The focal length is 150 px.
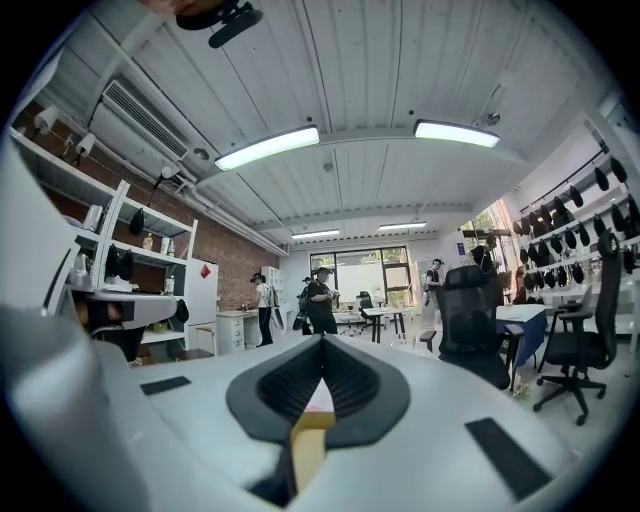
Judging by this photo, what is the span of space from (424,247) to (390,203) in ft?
7.70

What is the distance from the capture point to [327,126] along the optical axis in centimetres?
146.6

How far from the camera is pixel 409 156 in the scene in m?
1.87

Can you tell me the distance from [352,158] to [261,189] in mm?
1682

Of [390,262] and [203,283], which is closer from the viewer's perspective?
[203,283]

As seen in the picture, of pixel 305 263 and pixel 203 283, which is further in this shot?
pixel 305 263

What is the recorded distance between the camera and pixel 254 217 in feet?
11.49

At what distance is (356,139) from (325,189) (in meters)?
1.33

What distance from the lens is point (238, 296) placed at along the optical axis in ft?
10.84

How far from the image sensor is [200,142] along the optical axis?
4.381 ft

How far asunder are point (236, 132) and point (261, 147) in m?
0.55

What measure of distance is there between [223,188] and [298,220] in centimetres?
186.0

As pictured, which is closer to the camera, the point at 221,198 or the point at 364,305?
the point at 221,198

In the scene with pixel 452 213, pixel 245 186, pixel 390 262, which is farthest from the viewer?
pixel 390 262

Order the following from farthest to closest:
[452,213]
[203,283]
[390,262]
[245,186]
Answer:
[390,262] > [452,213] > [245,186] > [203,283]

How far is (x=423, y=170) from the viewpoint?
211.3cm

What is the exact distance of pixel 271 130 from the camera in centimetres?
145.3

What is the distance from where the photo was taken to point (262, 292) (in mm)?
3041

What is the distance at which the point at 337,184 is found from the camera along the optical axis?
2.57m

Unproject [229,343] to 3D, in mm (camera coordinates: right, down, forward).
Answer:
(-1626, 1472, 2209)

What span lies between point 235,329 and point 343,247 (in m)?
3.77

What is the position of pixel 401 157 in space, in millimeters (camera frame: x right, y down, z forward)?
(1211, -1565, 1906)

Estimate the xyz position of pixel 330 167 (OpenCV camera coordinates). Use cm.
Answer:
(12.7, -144.0, 215.1)
